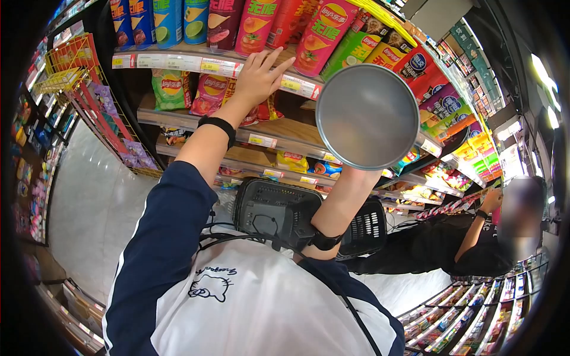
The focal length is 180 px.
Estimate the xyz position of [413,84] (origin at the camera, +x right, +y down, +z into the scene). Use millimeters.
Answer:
(333, -225, 362)

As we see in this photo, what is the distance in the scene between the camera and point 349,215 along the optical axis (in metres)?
0.276

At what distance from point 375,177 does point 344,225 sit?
10.2cm

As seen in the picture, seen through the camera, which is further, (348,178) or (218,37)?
(218,37)

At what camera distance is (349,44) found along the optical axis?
28.8 cm

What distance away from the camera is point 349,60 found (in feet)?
1.034

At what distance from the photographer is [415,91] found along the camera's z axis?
1.205 ft

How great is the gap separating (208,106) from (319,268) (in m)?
0.512

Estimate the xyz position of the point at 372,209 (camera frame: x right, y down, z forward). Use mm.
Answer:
(658, 313, 1300)

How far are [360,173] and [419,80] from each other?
0.354 m

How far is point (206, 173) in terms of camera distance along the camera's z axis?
0.244 meters

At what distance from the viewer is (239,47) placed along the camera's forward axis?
323mm

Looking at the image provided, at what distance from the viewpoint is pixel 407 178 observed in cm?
82.9

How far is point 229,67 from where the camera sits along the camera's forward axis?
0.335m

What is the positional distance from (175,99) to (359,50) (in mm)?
515

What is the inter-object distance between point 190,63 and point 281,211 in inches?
46.58

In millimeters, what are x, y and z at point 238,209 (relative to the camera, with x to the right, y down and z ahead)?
(-262, 211, 929)

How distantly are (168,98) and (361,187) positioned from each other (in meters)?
0.564

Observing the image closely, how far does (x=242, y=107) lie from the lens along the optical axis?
34.6 cm
